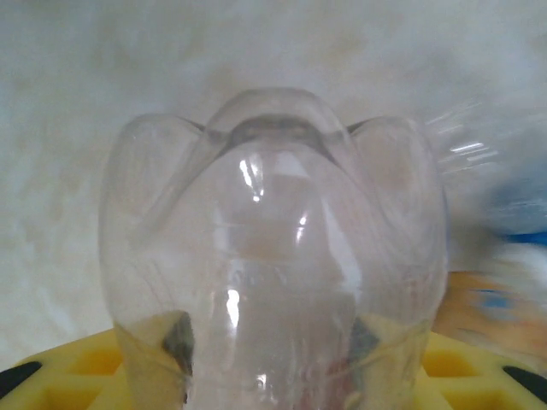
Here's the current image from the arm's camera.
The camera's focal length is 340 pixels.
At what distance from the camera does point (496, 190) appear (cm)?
23.3 cm
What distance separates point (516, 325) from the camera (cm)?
15.0 cm
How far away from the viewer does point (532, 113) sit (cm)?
25.0 cm
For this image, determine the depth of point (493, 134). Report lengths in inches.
9.5 in
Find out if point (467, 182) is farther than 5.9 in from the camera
yep
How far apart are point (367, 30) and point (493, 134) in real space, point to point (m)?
0.118 m
